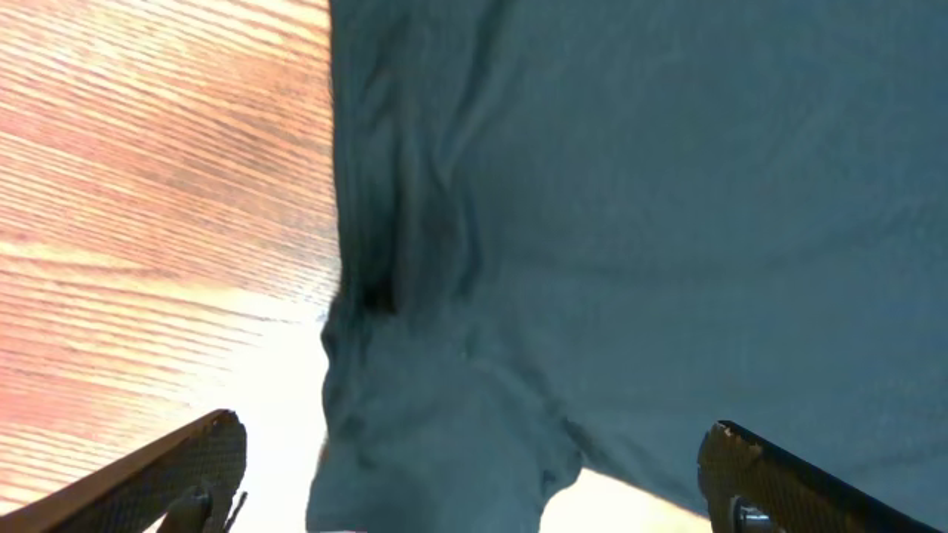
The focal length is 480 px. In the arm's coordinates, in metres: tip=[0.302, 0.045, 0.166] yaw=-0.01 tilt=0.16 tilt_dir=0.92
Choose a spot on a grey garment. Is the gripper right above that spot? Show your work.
Grey garment: pixel (643, 172)
Going straight down, the gripper lands at: (443, 226)
Error right in the image ≈ 0.108 m
Error up in the image ≈ 0.029 m
Image right, in the arm's axes = (cos(yaw), sin(yaw)) = (cos(-0.01), sin(-0.01)) = (1.000, -0.010)
Image up, in the arm's axes = (-sin(yaw), cos(yaw)) = (0.010, 1.000)
Move = error right × image right + error up × image up = 0.108 × (1.000, -0.010) + 0.029 × (0.010, 1.000) = (0.108, 0.028) m
Target = tip + move = (0.302, 0.045) + (0.108, 0.028) = (0.410, 0.073) m
Length of the move = √(0.108² + 0.028²) = 0.112 m
Lined up (within 0.02 m)? 0.112 ≥ 0.02, so no
